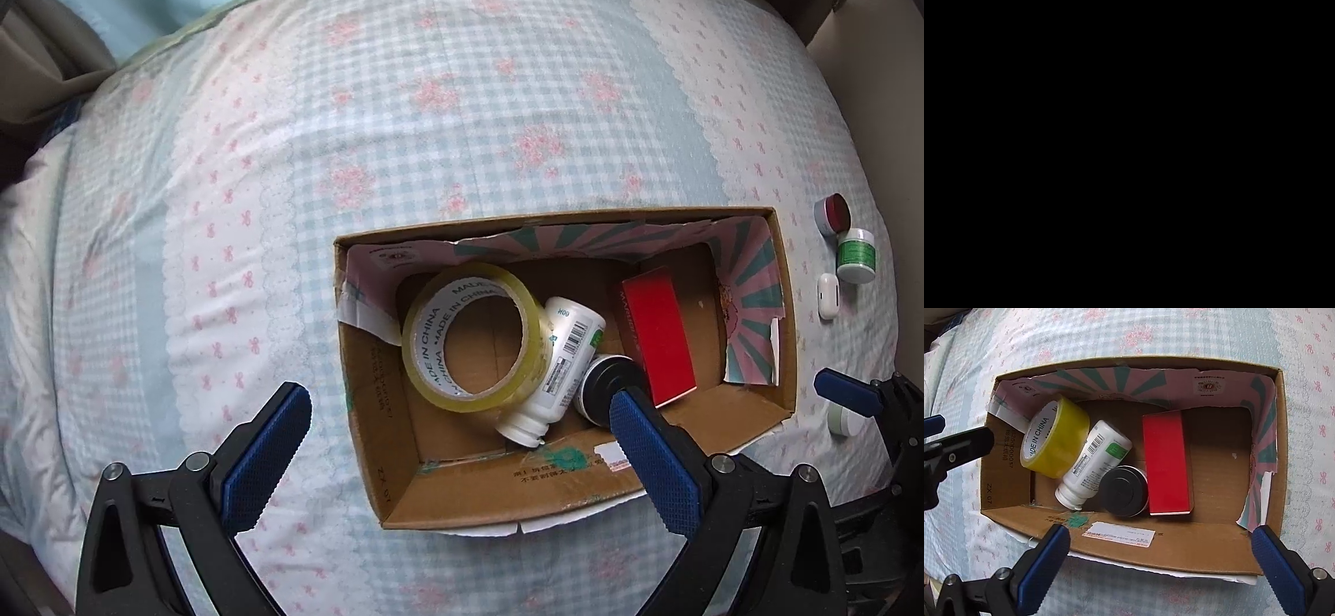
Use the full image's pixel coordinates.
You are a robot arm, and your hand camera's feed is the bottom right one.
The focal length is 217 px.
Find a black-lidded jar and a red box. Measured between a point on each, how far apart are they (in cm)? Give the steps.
Black-lidded jar: at (1124, 490), depth: about 21.3 cm
Red box: at (1165, 460), depth: about 21.3 cm
Difference across the image: about 5.1 cm
Depth difference = 21.3 - 21.3 = 0.0 cm
Total distance = sqrt(difference across the image^2 + depth difference^2) = sqrt(5.1^2 + 0.0^2) = 5.1 cm
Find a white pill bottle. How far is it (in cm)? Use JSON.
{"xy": [1091, 468], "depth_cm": 22.3}
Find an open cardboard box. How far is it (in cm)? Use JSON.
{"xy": [1194, 552], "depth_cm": 17.2}
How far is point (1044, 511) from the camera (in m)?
0.24
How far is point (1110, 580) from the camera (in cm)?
25.7
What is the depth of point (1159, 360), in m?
0.16
